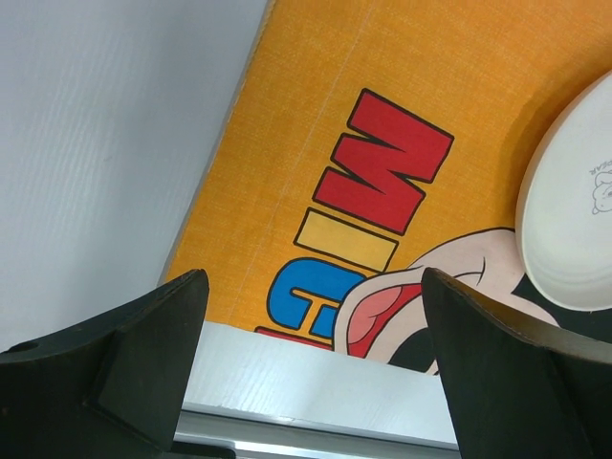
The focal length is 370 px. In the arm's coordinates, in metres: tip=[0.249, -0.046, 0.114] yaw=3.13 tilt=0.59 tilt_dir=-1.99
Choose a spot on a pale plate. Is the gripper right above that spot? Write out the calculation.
Pale plate: pixel (564, 209)
Where the gripper would land: (275, 212)
Error right in the picture ≈ 0.222 m
Error up in the picture ≈ -0.013 m
Picture right, in the arm's axes = (cos(yaw), sin(yaw)) = (cos(3.13), sin(3.13)) = (-1.000, 0.012)
Picture up, in the arm's axes = (-sin(yaw), cos(yaw)) = (-0.012, -1.000)
Move = error right × picture right + error up × picture up = 0.222 × (-1.000, 0.012) + (-0.013) × (-0.012, -1.000) = (-0.222, 0.016) m
Target = tip + move = (0.249, -0.046) + (-0.222, 0.016) = (0.027, -0.030) m
Distance to move = √((-0.222)² + 0.016²) = 0.223 m
Lined up (within 0.02 m)? 0.223 ≥ 0.02, so no
